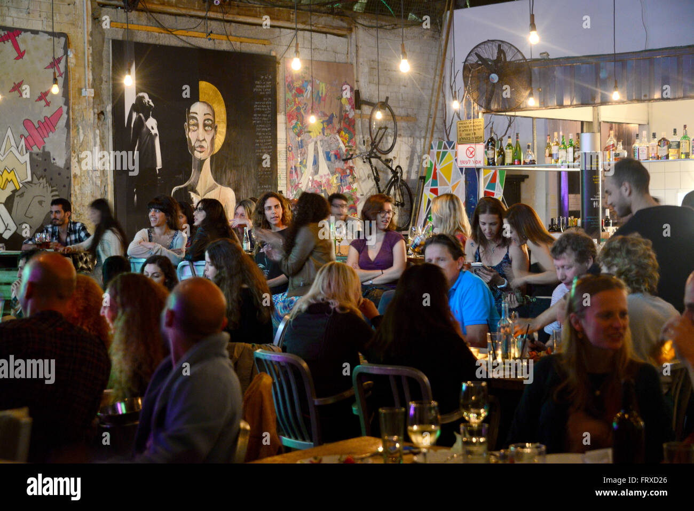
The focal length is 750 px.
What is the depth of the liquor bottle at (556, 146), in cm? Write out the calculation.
Opposite edges: (555, 132), (555, 164)
Actual size ≈ 38.3 cm
Size in pixels = 164 - 132 = 32 px
Distance from the camera = focal length · actual size / size in pixels = 750 · 38.3 / 32 = 897.7 cm
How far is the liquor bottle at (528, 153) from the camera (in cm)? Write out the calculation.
Opposite edges: (529, 142), (529, 164)
Actual size ≈ 26.6 cm
Size in pixels = 164 - 142 = 22 px
Distance from the camera = focal length · actual size / size in pixels = 750 · 26.6 / 22 = 906.8 cm
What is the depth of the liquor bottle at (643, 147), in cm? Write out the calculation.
Opposite edges: (643, 130), (643, 160)
Actual size ≈ 32.7 cm
Size in pixels = 160 - 130 = 30 px
Distance from the camera = focal length · actual size / size in pixels = 750 · 32.7 / 30 = 817.5 cm
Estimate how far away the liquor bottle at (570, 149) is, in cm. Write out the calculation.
Opposite edges: (570, 133), (570, 166)
Actual size ≈ 36.9 cm
Size in pixels = 166 - 133 = 33 px
Distance from the camera = focal length · actual size / size in pixels = 750 · 36.9 / 33 = 838.6 cm
